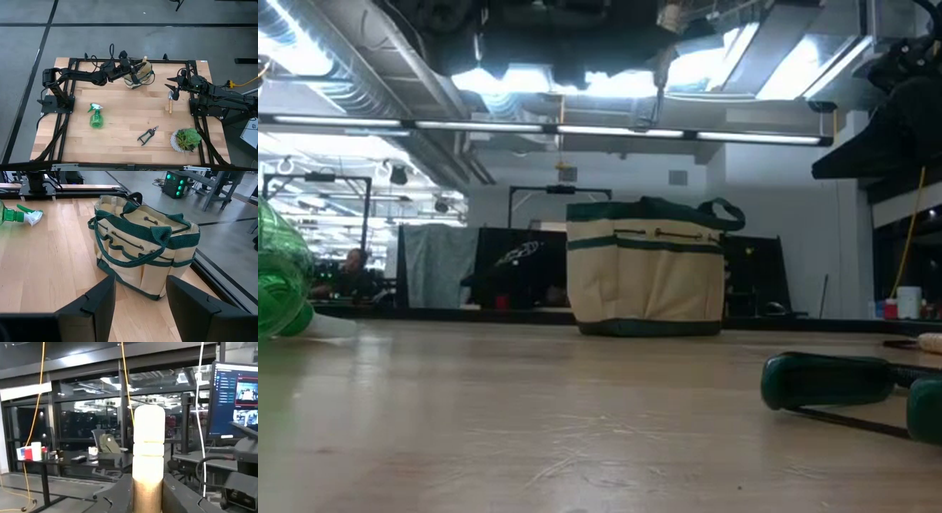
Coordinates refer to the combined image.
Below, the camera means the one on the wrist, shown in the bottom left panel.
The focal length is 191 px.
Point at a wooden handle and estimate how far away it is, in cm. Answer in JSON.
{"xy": [148, 477], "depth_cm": 9.9}
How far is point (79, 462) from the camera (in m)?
2.029
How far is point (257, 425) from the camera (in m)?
1.004
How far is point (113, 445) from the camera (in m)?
2.948
